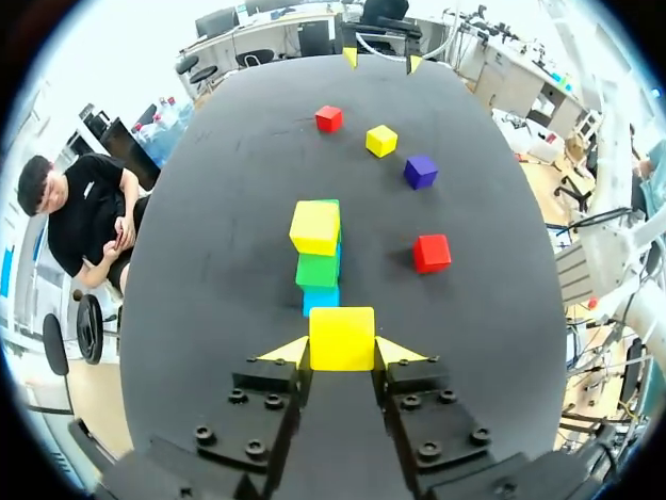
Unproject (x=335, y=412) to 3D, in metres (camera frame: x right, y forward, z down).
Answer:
(0.001, 0.181, 0.161)

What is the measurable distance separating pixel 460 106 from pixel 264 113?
0.408 metres

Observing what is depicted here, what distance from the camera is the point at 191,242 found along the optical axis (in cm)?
26.6

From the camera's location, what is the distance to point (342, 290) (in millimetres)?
228

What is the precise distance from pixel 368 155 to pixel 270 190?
0.145 meters

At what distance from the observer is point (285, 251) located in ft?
0.820

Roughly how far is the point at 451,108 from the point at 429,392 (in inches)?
19.35

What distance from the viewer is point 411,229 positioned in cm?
24.8

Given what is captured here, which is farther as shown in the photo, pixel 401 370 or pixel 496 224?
pixel 496 224

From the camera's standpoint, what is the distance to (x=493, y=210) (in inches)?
9.90

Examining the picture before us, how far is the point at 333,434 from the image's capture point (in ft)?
0.560

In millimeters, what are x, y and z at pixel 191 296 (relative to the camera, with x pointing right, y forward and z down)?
(-179, 237, 57)

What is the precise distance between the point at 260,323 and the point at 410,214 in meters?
0.212

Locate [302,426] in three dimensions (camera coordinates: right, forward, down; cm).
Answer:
(-3.4, 17.6, 18.1)

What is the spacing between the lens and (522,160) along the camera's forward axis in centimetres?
125.6

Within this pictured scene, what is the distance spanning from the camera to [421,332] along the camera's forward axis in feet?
0.673

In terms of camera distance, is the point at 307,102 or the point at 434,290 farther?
the point at 307,102

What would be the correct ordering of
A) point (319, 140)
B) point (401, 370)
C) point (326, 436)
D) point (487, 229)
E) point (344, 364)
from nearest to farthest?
1. point (401, 370)
2. point (344, 364)
3. point (326, 436)
4. point (487, 229)
5. point (319, 140)

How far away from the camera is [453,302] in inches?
8.39

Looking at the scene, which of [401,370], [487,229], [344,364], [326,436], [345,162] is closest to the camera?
[401,370]

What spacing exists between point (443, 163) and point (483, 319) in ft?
0.731

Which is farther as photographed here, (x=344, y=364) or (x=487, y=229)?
(x=487, y=229)

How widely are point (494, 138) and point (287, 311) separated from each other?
1.534ft
